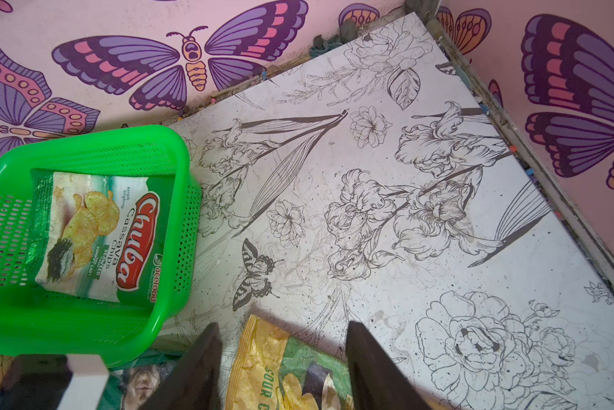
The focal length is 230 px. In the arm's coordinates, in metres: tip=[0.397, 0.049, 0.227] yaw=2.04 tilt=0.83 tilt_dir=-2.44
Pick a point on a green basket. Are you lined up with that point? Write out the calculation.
Green basket: pixel (17, 318)
Where the gripper would land if lowered straight down: (328, 307)
Error right in the picture ≈ -0.413 m
Error up in the picture ≈ -0.021 m
Picture right, in the arm's axes = (cos(yaw), sin(yaw)) = (cos(2.04), sin(2.04)) = (-0.452, 0.892)
Picture up, in the arm's axes = (-sin(yaw), cos(yaw)) = (-0.892, -0.452)
Move = error right · picture right + error up · picture up = -0.413 · (-0.452, 0.892) + (-0.021) · (-0.892, -0.452) = (0.205, -0.359) m
New position = tip + move = (0.397, 0.049) + (0.205, -0.359) = (0.602, -0.310) m
Length of the move = √(0.205² + (-0.359)²) = 0.413 m
Lined up (within 0.02 m)? 0.413 ≥ 0.02, so no
